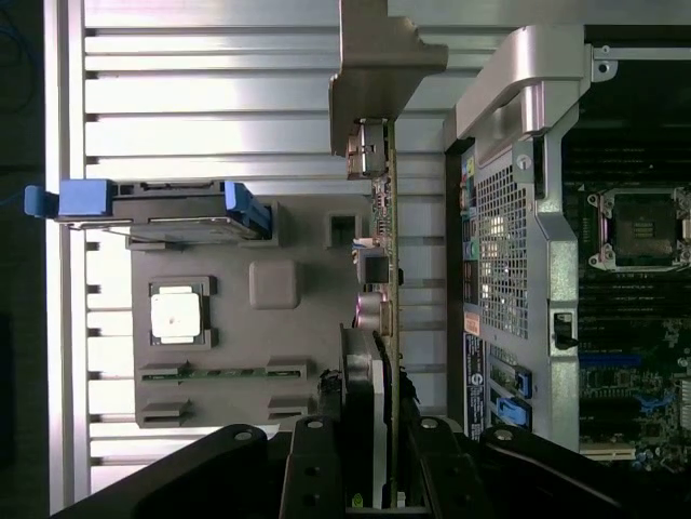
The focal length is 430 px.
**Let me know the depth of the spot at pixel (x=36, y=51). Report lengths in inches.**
54.7 inches.

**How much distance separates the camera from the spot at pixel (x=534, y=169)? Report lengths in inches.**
9.8 inches.

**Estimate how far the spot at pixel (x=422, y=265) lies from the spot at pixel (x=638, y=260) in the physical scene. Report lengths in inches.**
7.7 inches.

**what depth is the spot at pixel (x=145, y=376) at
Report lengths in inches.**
14.4 inches.

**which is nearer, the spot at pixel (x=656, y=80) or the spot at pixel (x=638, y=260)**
The spot at pixel (x=656, y=80).

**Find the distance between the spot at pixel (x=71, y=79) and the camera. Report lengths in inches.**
15.7 inches.

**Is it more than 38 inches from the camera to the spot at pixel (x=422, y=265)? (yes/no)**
No.

